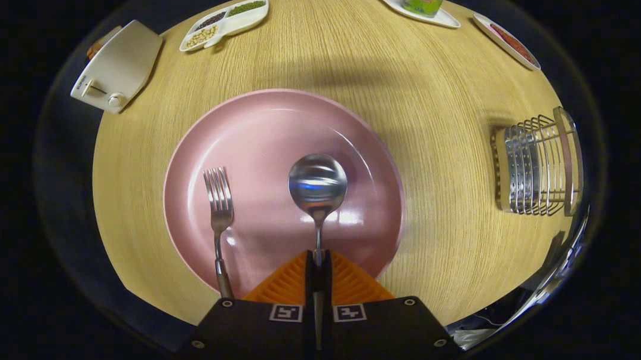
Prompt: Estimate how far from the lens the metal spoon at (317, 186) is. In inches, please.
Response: About 5.1 inches

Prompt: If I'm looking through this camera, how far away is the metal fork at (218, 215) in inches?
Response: About 6.3 inches

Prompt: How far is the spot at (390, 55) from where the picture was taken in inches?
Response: About 6.5 inches

